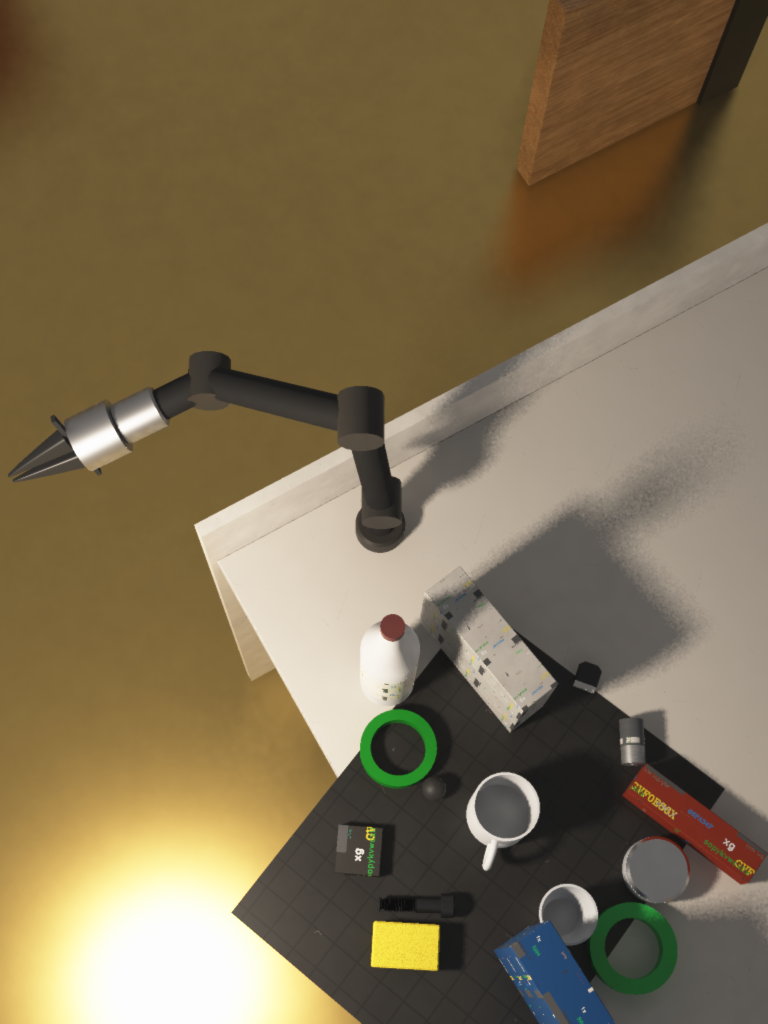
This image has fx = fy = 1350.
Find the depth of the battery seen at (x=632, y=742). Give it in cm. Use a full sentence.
The battery seen at (x=632, y=742) appears at a camera distance of 183 cm.

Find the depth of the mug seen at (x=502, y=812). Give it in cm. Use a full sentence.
The mug seen at (x=502, y=812) appears at a camera distance of 183 cm.

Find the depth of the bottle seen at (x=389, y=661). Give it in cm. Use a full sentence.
The bottle seen at (x=389, y=661) appears at a camera distance of 167 cm.

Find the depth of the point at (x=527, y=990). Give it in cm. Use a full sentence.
The point at (x=527, y=990) appears at a camera distance of 166 cm.

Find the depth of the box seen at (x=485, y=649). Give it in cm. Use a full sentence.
The box seen at (x=485, y=649) appears at a camera distance of 175 cm.

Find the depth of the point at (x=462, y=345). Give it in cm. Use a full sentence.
The point at (x=462, y=345) appears at a camera distance of 295 cm.

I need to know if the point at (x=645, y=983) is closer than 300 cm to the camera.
Yes

